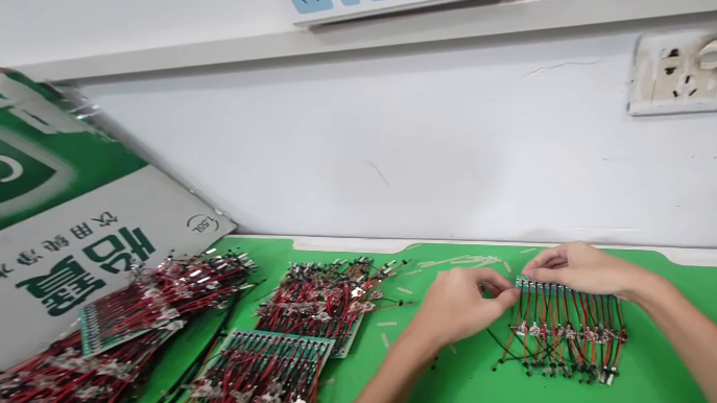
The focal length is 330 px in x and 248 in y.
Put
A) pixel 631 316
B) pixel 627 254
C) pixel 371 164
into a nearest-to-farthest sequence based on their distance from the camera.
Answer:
1. pixel 631 316
2. pixel 627 254
3. pixel 371 164

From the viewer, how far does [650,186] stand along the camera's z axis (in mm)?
288

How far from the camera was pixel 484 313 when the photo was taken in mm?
279

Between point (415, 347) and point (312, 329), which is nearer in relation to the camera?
point (415, 347)

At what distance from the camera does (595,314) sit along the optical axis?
0.269 m

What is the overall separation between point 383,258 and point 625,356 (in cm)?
34.3

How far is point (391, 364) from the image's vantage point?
0.270 metres

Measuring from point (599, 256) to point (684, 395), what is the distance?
16.8 cm

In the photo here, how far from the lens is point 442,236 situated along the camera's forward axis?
0.493 metres

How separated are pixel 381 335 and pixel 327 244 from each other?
0.241 metres

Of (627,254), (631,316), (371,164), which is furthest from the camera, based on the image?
(371,164)

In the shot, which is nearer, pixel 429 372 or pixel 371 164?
pixel 429 372

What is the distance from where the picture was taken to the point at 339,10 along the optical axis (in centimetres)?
29.5

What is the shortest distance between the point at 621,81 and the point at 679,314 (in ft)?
0.883

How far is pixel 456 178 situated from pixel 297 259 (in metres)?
0.294

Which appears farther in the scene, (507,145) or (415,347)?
(507,145)

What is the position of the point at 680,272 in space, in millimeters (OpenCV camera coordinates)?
(356, 108, 272)

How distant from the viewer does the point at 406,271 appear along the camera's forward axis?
451 millimetres

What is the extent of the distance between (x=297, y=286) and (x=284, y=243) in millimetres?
165

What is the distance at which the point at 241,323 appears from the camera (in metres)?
0.473

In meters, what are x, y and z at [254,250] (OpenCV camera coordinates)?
(-0.151, 0.104, 0.627)

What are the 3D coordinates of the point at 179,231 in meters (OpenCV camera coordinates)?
(-0.254, 0.065, 0.661)

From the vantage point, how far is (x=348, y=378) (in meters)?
0.352
